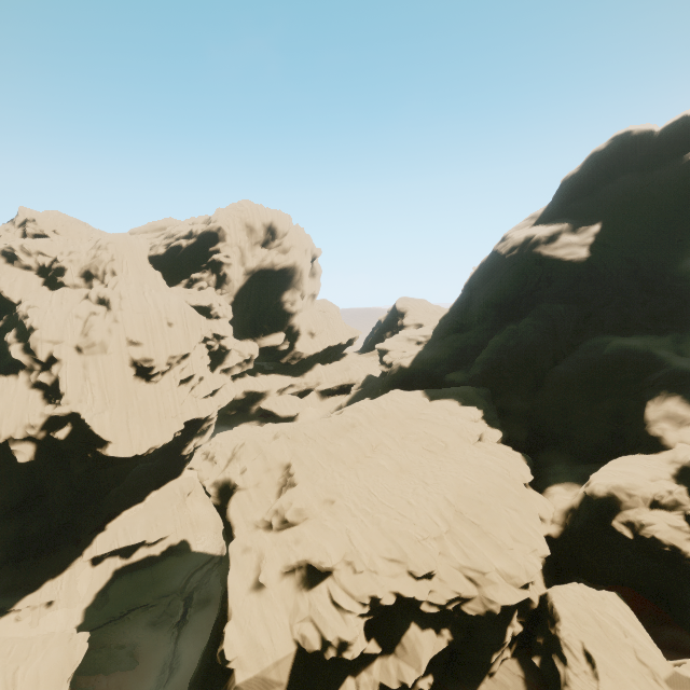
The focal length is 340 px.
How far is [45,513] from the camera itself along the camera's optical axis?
4053 centimetres

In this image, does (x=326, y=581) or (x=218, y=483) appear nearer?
(x=326, y=581)

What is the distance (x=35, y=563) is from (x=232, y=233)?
184 ft

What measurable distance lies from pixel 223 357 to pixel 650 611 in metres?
65.4

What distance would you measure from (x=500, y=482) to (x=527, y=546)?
4.55m

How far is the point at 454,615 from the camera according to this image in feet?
62.1

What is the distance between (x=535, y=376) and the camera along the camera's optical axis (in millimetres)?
37062

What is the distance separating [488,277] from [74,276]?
204ft

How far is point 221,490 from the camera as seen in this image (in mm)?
31875

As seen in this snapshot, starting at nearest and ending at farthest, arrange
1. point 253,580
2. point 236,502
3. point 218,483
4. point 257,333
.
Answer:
1. point 253,580
2. point 236,502
3. point 218,483
4. point 257,333

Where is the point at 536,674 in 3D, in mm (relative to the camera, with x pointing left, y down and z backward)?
(-9664, 16632, -17422)

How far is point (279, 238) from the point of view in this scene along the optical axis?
7650 cm

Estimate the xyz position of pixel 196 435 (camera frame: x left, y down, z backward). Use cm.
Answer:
(2547, 1547, -5928)

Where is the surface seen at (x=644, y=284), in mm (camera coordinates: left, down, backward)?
(-30352, -6180, -35000)

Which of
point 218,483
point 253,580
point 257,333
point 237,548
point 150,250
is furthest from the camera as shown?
point 257,333

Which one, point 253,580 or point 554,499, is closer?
point 253,580

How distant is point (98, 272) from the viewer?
177 feet

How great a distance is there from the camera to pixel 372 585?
19.6 m

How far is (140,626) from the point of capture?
38281mm

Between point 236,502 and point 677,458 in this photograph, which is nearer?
point 677,458

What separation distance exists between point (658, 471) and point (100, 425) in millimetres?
50275

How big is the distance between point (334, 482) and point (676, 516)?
21298mm

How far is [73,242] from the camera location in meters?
61.1
